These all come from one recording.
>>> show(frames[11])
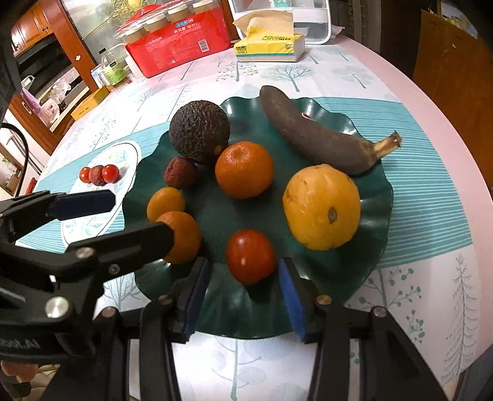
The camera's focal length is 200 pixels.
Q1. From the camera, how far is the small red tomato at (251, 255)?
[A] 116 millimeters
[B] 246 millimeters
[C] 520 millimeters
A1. A

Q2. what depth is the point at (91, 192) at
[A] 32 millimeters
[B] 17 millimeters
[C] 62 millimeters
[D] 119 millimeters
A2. D

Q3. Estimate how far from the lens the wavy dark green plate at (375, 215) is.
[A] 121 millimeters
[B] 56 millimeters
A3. A

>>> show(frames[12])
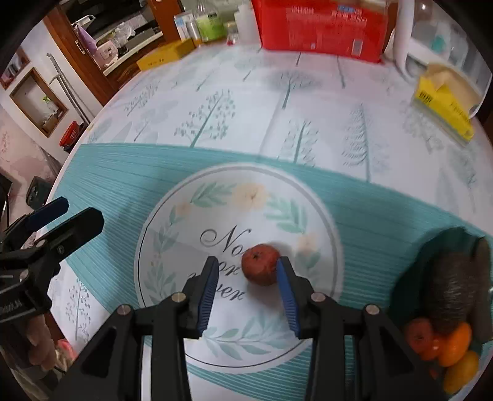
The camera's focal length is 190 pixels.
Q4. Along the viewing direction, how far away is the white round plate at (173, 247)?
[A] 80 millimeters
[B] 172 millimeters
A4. B

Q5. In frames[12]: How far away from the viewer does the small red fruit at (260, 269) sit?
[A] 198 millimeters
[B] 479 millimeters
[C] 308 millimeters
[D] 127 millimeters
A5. D

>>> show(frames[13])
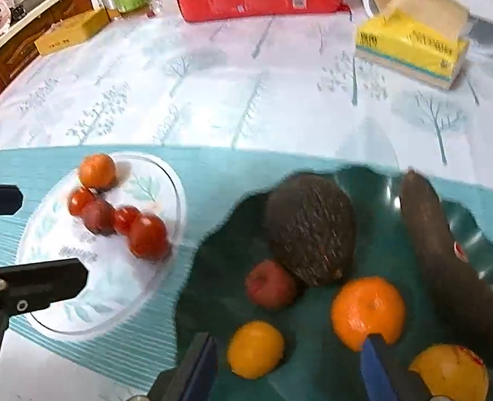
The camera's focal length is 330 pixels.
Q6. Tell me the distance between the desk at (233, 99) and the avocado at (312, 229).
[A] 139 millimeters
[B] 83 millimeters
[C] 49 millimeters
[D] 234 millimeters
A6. D

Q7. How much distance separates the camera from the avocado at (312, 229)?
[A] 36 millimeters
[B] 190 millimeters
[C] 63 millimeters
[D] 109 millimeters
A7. B

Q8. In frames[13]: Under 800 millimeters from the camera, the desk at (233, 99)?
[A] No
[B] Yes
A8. B

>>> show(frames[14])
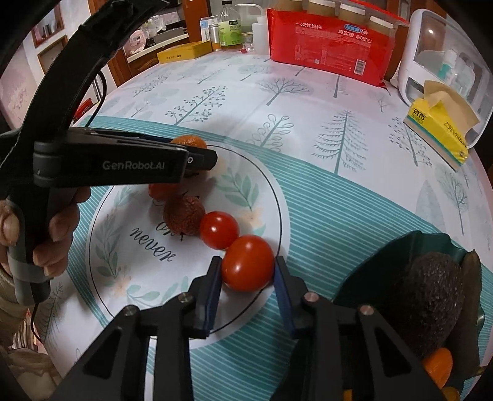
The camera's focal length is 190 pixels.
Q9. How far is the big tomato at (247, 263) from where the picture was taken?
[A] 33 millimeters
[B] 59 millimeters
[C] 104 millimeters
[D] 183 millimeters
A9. C

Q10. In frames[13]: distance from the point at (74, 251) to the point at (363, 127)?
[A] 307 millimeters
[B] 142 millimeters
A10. A

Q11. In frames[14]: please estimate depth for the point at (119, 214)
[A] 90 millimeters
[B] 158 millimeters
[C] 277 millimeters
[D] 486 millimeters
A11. B

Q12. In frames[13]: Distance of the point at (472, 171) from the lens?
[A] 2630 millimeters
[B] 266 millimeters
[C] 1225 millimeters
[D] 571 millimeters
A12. B

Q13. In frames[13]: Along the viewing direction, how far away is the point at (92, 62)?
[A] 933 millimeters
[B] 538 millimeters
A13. B

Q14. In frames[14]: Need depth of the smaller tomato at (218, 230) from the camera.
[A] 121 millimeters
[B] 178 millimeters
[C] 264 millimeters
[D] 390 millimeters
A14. A

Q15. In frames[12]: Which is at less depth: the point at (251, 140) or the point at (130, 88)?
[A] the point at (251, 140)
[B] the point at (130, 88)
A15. A

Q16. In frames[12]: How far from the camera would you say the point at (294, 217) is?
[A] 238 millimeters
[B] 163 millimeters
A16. B

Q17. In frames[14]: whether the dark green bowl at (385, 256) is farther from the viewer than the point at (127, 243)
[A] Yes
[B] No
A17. B

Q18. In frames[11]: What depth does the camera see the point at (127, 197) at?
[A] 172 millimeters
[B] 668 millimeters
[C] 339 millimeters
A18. A

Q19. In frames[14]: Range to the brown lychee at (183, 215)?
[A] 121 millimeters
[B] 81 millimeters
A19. A

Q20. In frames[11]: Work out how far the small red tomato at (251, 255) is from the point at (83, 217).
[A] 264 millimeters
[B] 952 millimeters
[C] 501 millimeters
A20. A

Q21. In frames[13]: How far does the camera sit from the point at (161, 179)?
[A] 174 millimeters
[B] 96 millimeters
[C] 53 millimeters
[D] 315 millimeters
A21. D

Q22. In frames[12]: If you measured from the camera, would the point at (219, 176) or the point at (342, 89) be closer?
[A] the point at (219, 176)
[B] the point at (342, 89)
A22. A

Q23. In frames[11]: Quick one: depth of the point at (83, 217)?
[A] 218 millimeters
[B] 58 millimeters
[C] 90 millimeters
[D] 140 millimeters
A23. A

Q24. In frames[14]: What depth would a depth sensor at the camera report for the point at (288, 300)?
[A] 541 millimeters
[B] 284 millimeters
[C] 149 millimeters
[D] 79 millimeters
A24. D

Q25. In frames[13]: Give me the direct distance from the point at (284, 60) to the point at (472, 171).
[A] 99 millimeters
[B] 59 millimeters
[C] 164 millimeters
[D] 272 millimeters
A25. D

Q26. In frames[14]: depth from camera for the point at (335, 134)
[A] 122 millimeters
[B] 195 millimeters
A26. B

